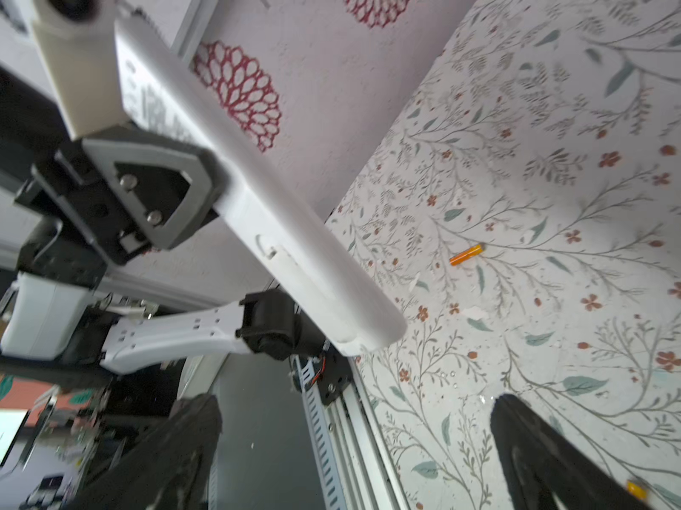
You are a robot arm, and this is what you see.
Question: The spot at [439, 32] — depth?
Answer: About 59.4 cm

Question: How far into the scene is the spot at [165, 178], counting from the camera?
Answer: About 17.1 cm

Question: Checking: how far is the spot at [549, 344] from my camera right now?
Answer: About 25.6 cm

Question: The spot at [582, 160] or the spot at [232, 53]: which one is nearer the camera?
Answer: The spot at [582, 160]

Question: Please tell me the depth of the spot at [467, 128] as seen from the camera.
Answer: About 42.1 cm

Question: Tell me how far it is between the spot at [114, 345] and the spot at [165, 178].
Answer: About 34.9 cm

